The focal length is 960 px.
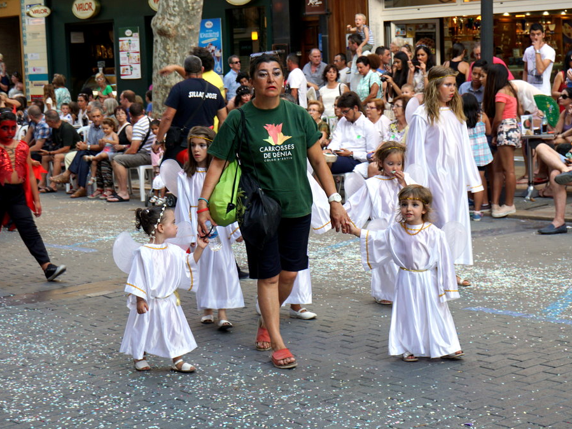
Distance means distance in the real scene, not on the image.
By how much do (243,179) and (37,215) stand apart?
157 inches

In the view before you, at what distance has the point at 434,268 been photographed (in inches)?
240

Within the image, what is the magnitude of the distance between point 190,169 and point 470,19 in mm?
12204

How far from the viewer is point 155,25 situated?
17.1 m

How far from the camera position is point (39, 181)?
16906 mm

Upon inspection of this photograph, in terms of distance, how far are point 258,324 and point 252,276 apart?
1.08 meters

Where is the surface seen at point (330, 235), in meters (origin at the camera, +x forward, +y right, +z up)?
(10.95, 0.51, -0.24)

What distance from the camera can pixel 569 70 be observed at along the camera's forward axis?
14.1 meters

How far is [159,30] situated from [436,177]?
10.1 m

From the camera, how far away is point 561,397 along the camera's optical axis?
205 inches

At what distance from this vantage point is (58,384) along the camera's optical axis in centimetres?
580

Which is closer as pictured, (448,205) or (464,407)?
(464,407)

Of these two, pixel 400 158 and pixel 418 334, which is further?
pixel 400 158

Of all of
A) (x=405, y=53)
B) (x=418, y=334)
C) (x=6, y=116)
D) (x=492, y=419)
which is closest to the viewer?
(x=492, y=419)

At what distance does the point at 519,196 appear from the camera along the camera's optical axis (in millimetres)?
13089

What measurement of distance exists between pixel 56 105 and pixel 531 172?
1240 cm

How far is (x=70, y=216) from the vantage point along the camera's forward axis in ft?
44.2

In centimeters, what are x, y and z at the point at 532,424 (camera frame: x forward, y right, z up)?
(482, 123, -105)

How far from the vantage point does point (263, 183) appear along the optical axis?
19.6 feet

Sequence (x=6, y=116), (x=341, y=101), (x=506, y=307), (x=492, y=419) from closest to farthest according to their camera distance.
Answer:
(x=492, y=419) < (x=506, y=307) < (x=6, y=116) < (x=341, y=101)

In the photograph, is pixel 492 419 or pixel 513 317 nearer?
pixel 492 419

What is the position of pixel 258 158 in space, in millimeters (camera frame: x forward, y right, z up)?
(5946, -169, 345)

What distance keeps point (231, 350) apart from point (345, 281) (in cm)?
228
